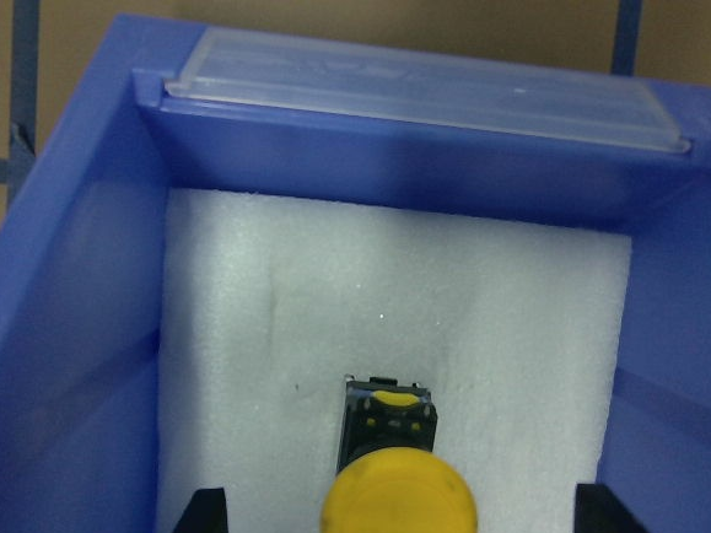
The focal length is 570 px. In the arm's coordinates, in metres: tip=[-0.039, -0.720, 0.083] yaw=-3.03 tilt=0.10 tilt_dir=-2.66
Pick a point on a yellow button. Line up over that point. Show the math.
Yellow button: pixel (399, 512)
Going straight down, the gripper lands at: (396, 501)
Gap right in the image ≈ -0.003 m
Gap up in the image ≈ 0.008 m
Image right, in the arm's axes = (cos(yaw), sin(yaw)) = (cos(-3.03), sin(-3.03)) = (-0.994, -0.111)
Image up, in the arm's axes = (-sin(yaw), cos(yaw)) = (0.111, -0.994)
Move = gap right · image right + gap up · image up = -0.003 · (-0.994, -0.111) + 0.008 · (0.111, -0.994) = (0.004, -0.008) m
Goal = tip + move = (-0.039, -0.720) + (0.004, -0.008) = (-0.035, -0.728) m
Distance to move = √(0.004² + (-0.008)²) = 0.009 m
Lined up to begin with (within 0.02 m)? 0.009 < 0.02, so yes
